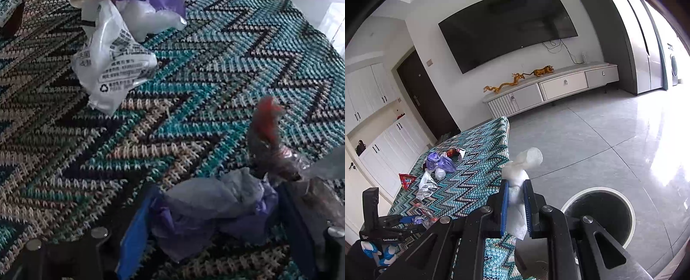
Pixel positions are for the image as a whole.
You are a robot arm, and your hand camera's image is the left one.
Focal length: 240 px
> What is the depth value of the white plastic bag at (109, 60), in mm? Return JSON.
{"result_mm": 139}
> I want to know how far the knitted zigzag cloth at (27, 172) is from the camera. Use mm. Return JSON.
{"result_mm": 141}
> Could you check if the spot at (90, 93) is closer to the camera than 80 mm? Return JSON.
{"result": false}
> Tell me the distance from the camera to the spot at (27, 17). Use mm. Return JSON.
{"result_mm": 229}
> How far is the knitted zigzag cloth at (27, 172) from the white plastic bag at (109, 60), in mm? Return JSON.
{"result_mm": 93}
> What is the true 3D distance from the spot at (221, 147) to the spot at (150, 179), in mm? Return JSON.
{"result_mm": 50}
